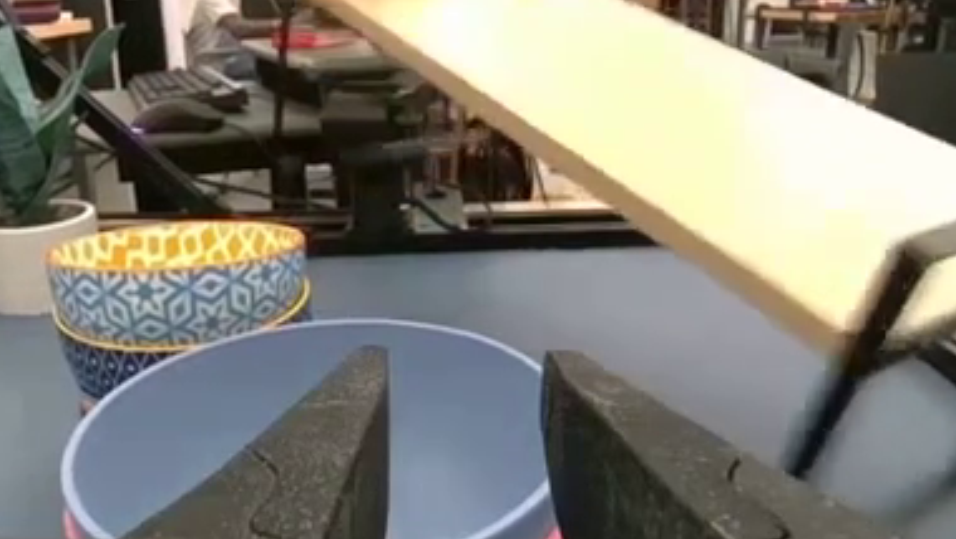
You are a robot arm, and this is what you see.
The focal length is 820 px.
[INFO] depth of the bowl located at [184, 285]: 33.8cm
[INFO] required lateral move for the bowl located at [184, 285]: Left
